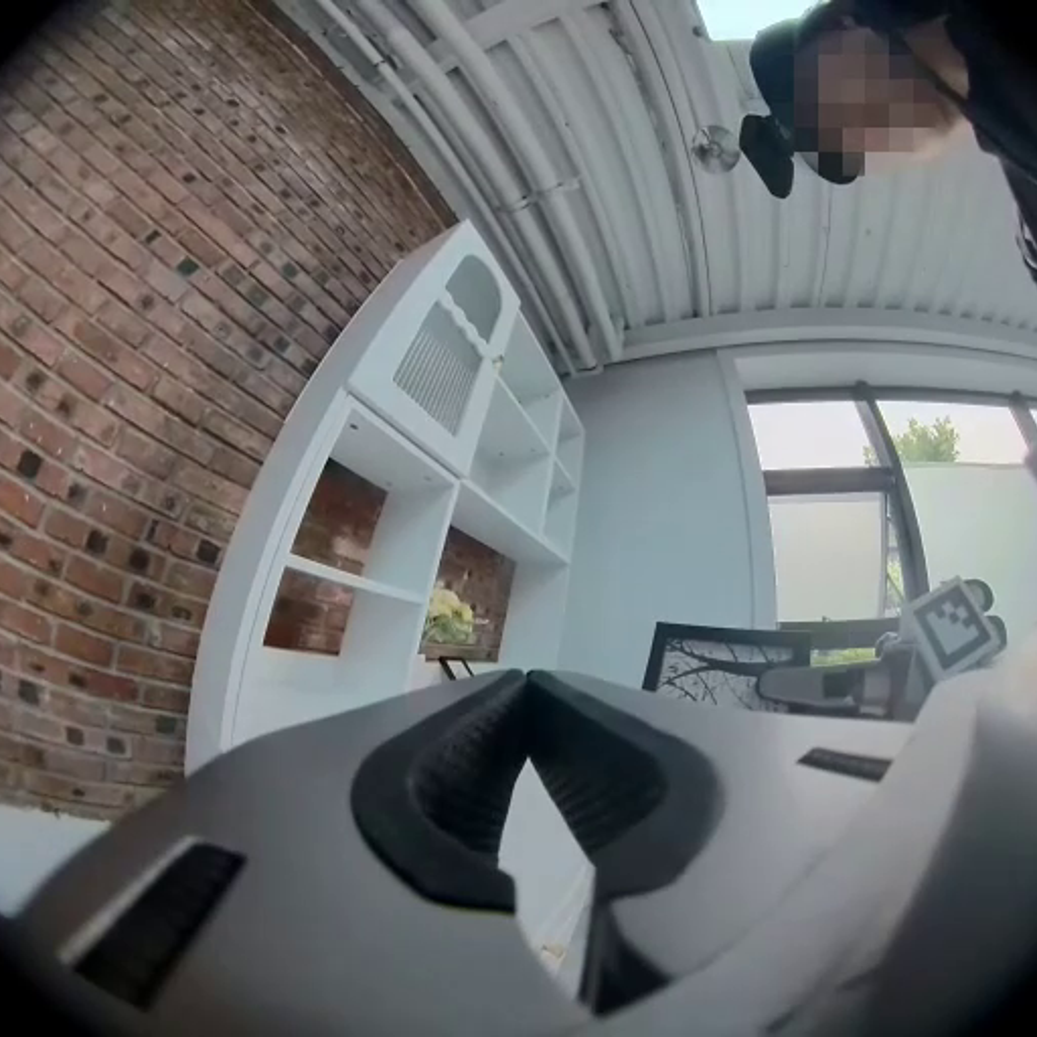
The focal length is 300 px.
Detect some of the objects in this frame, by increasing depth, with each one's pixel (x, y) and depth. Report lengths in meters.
- black framed picture: [718, 667], 0.233 m
- white shelf cabinet: [438, 391], 0.554 m
- yellow flower bouquet: [450, 620], 0.719 m
- small dark photo frame: [454, 667], 0.861 m

